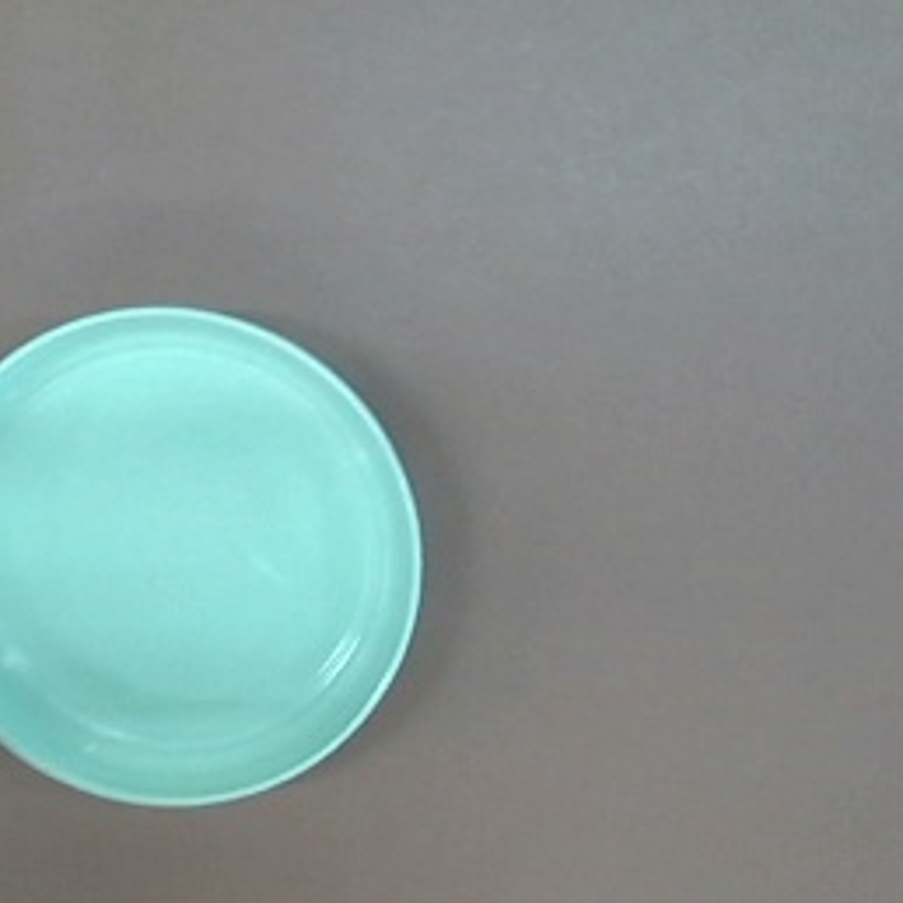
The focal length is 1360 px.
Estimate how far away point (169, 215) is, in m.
0.518
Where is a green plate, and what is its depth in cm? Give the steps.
Position in the image: (169, 533)
Edges: (164, 309), (164, 803)
Apparent span = 803 − 309 = 494 px
Physical span ≈ 19.7 cm
Depth = focal length × physical span ÷ apparent span = 1360 × 19.7 ÷ 494 = 54.2 cm
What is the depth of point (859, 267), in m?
0.515
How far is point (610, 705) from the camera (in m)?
0.563
